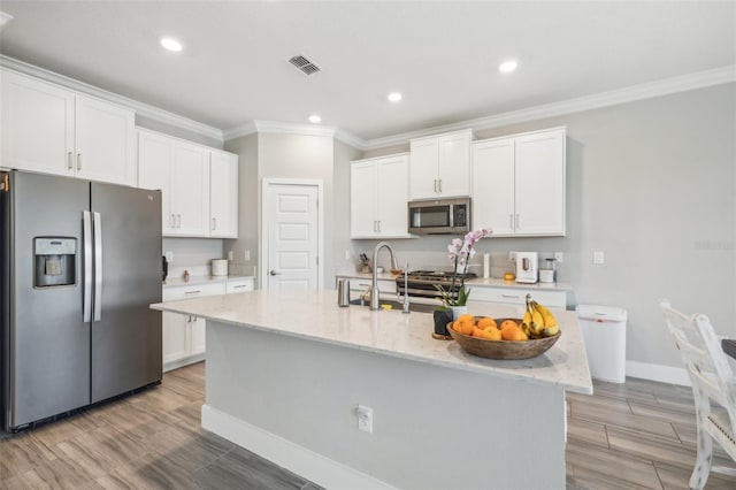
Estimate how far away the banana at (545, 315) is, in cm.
116.5
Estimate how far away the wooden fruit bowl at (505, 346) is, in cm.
108.2
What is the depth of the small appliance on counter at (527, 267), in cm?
343.2
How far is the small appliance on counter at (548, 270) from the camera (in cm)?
347.3
